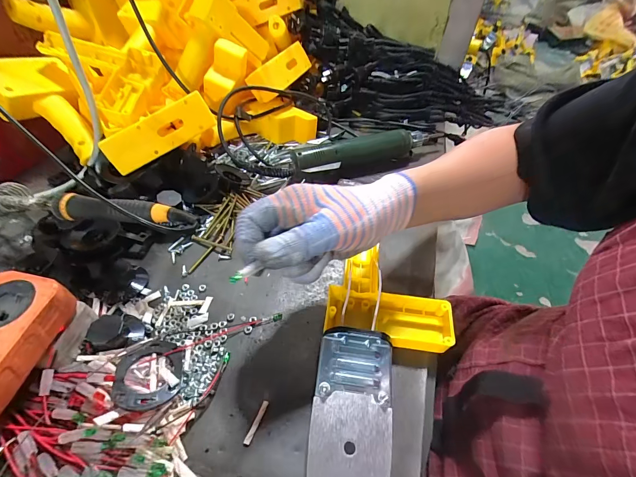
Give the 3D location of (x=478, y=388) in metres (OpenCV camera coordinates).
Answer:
(0.158, 0.148, 0.310)

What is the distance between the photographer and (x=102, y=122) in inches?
15.40

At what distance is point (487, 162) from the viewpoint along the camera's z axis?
31.4 centimetres

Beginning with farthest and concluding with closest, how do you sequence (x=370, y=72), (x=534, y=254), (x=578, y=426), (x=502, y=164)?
(x=534, y=254) → (x=370, y=72) → (x=502, y=164) → (x=578, y=426)

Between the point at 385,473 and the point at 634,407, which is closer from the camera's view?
the point at 634,407

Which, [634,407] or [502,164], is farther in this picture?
[502,164]

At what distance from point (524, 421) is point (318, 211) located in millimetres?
264

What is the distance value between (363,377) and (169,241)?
0.266 meters

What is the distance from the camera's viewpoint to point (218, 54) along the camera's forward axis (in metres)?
0.447

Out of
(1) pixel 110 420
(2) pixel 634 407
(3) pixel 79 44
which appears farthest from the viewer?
(3) pixel 79 44

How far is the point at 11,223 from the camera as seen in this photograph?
1.182 ft

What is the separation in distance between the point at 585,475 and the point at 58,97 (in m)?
0.655

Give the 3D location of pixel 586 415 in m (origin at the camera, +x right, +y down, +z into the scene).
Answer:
(0.171, 0.112, 0.199)

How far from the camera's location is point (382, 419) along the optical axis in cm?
23.4

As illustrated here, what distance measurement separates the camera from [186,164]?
404 mm

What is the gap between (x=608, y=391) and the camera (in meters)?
0.190

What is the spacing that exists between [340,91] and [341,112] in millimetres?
38

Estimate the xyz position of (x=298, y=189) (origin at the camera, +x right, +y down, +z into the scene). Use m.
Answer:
(-0.015, -0.036, 0.231)

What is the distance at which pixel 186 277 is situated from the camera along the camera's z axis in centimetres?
33.7

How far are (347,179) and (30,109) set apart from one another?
42.6cm

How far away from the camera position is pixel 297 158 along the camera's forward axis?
0.429 m

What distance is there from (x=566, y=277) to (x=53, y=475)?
67.59 inches
